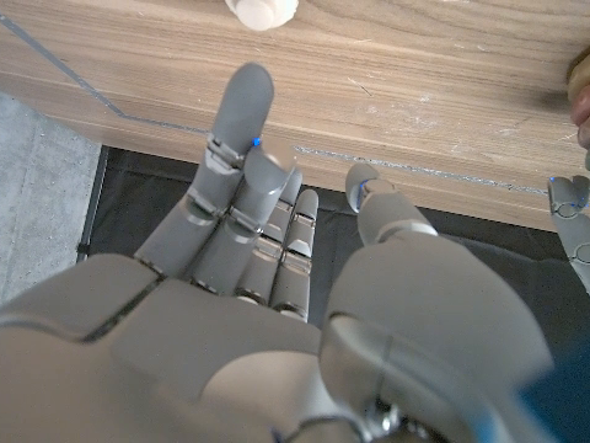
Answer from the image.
Query: I'd like the distance from the camera to the spot at x=456, y=195. (Unit: cm)
Result: Roughly 57.8 cm.
Query: Quick check: how far is the spot at x=322, y=150 from the spot at x=554, y=25 (cm)?
Result: Roughly 30.0 cm.
Query: Could you tell me how far apart the spot at x=456, y=195 and the spot at x=183, y=41 really are (cm)?
Result: Roughly 54.4 cm.
Query: Need depth of the spot at x=523, y=81 from the camera. (Unit: cm)
Result: Roughly 24.1 cm.
Query: Along the viewing direction, how far away is the spot at x=49, y=128 (cm)?
Result: Roughly 56.5 cm.
Query: Judging from the image, how far is the spot at x=561, y=329 from the spot at x=49, y=128 (cm)?
Result: Roughly 127.8 cm.
Query: Need to know the nearer one: the spot at x=322, y=150 or the spot at x=183, y=41.
Result: The spot at x=183, y=41.
